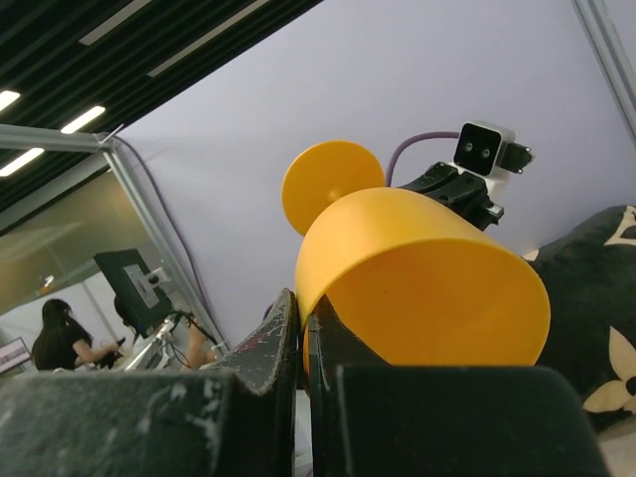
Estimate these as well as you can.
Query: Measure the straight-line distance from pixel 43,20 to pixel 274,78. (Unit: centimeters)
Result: approx 190.2 centimeters
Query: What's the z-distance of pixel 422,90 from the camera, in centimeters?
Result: 80.2 centimeters or so.
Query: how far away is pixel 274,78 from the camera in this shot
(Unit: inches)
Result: It's 33.4 inches away.
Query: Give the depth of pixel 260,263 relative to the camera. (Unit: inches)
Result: The camera is 36.8 inches from pixel 260,263.
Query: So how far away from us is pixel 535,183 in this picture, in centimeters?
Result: Roughly 79.8 centimeters from the viewpoint.
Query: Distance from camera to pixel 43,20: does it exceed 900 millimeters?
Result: Yes.
